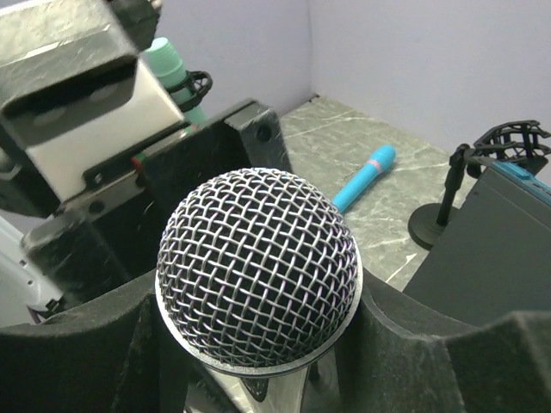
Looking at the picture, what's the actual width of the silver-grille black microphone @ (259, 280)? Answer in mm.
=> 52 mm.
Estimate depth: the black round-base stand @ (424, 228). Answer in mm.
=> 665 mm.
